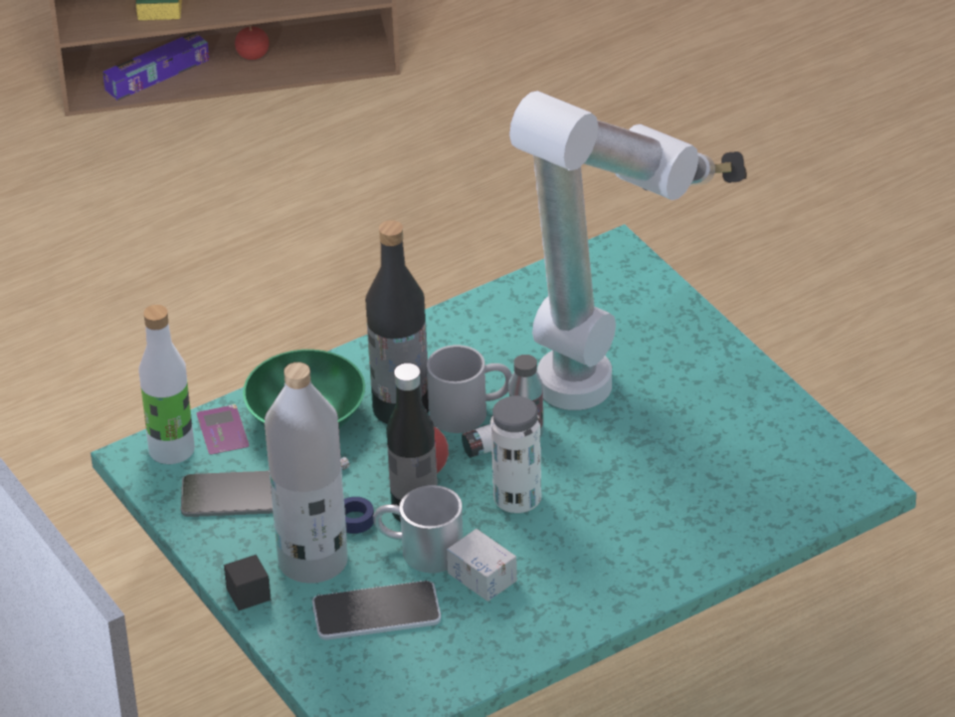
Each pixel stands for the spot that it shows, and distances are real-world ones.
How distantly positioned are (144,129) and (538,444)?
6.214 feet

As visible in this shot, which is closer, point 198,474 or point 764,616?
point 198,474

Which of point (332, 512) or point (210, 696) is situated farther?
point (210, 696)

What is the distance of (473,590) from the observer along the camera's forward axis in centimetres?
418.0

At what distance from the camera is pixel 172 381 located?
14.061 feet

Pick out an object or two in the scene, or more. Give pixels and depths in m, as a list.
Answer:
- mug (426, 526): 4.160 m
- phone (226, 494): 4.315 m

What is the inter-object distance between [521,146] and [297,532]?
0.55 metres

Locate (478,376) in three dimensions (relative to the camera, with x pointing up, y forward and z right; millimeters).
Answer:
(-24, 4358, 2)

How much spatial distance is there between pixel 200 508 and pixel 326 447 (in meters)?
0.30

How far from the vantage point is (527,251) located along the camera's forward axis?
18.520 ft

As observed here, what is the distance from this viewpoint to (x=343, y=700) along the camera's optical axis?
13.285ft

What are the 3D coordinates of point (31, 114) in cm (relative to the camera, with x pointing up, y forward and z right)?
(43.1, 597.3, -78.7)

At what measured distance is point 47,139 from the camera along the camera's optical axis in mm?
5915

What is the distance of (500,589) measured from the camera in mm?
4175

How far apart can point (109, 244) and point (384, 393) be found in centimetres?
141.8

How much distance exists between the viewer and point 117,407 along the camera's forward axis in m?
5.38

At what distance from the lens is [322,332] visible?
18.057ft

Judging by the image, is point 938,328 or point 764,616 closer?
point 764,616
